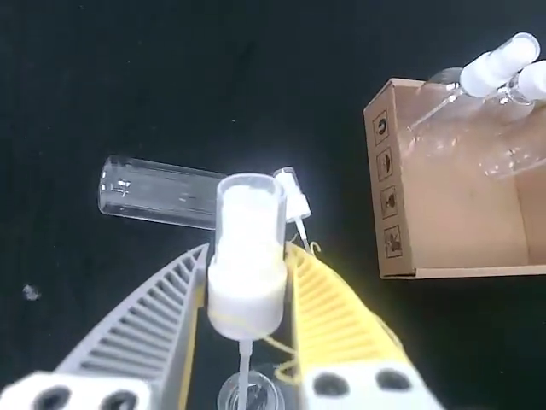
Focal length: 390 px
| measured depth of the point at [124, 218] | 29.0 centimeters |
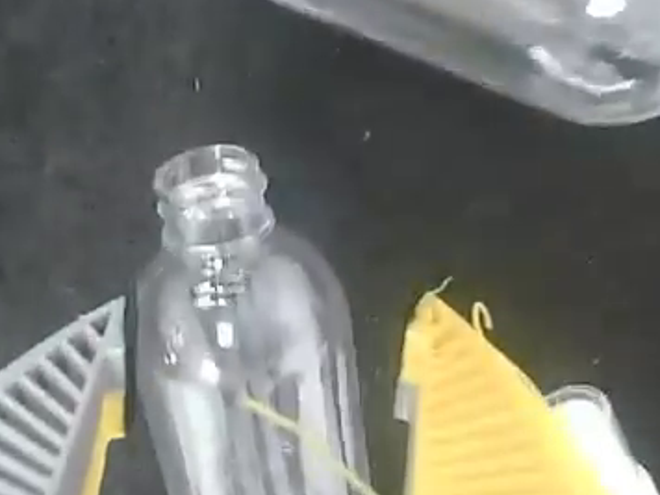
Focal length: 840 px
| measured depth of the point at [299, 342] | 14.1 centimeters |
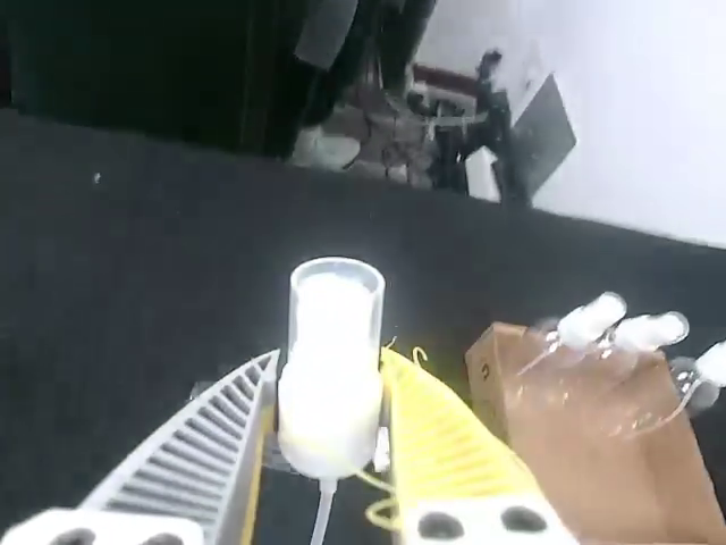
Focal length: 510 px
| measured depth of the point at [650, 78] | 105.9 centimeters |
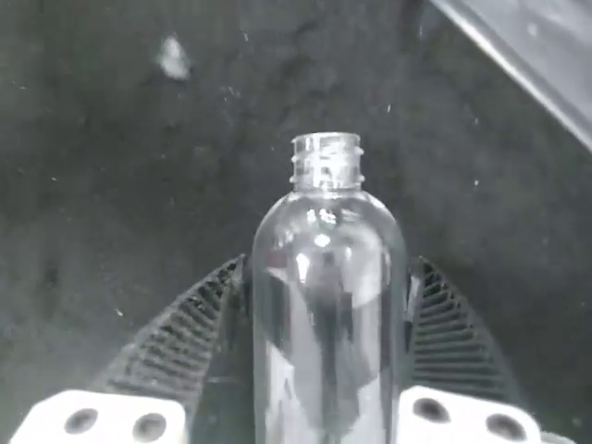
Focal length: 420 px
| measured depth of the point at [455, 136] | 12.5 centimeters |
